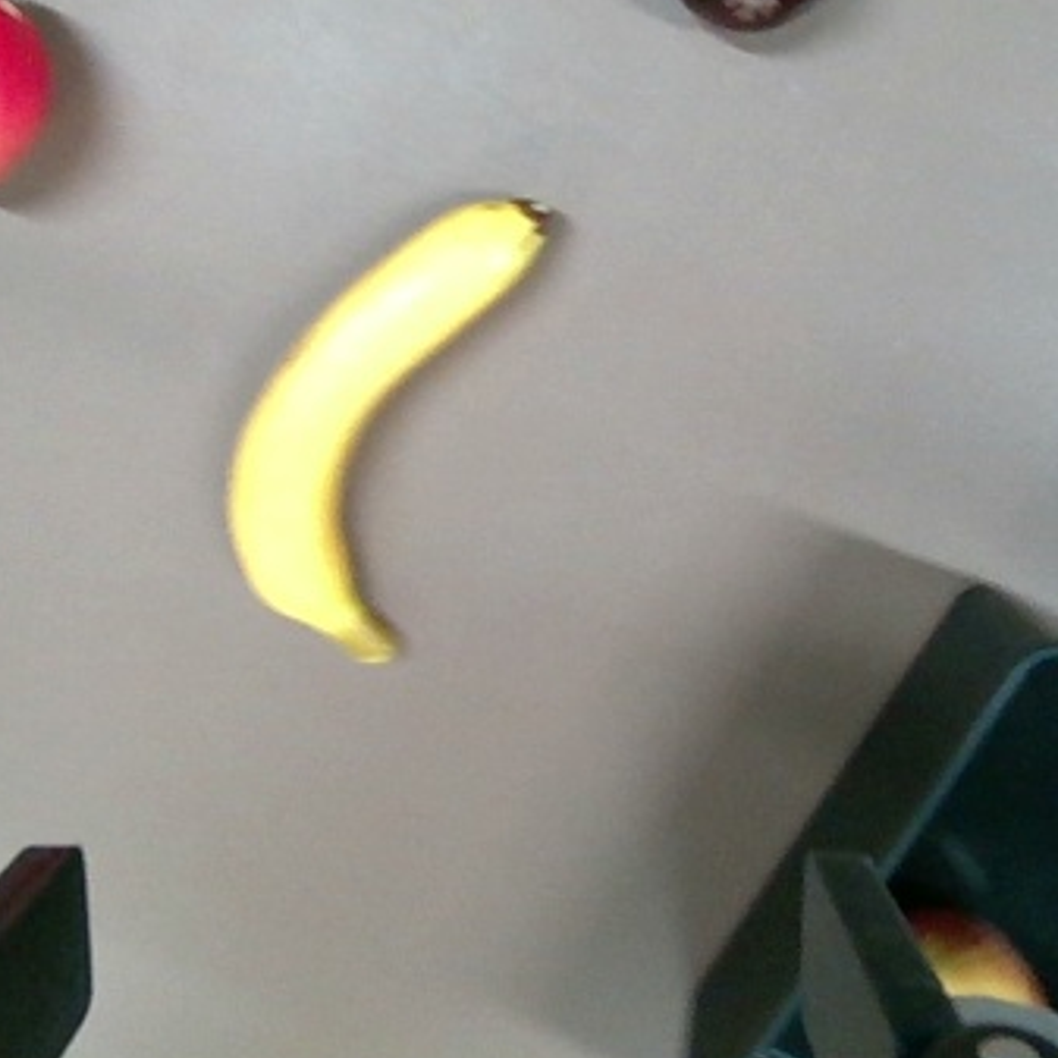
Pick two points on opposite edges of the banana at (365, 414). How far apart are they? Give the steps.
Actual size ≈ 16.5 cm
Edge pixels: (291, 618), (437, 216)
Size in the image = √((437 - 291)² + (618 - 216)²) = 428 px
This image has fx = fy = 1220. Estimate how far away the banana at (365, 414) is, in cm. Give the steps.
Depth = focal length · actual size / size in the image = 1220 · 16.5 / 428 = 47.0 cm
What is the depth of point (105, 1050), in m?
0.555
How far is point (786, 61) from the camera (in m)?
0.438
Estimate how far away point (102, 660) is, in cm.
51.8
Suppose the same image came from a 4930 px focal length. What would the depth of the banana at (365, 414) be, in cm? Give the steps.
Depth = focal length · actual size / size in the image = 4930 · 16.5 / 428 = 190.1 cm
